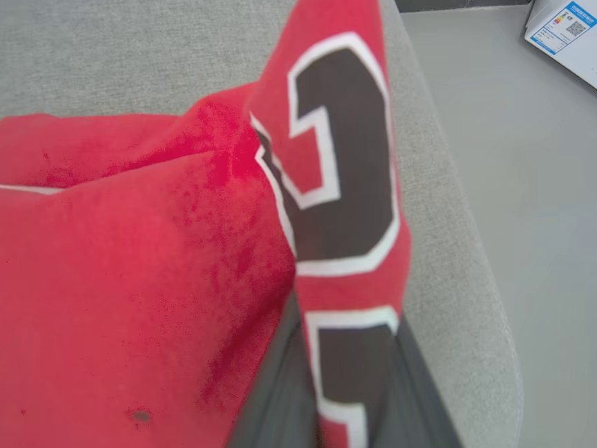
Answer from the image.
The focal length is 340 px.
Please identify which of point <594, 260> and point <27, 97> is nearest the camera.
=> point <27, 97>
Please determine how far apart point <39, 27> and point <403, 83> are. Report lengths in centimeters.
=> 21.0 cm
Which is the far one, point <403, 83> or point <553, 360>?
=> point <553, 360>
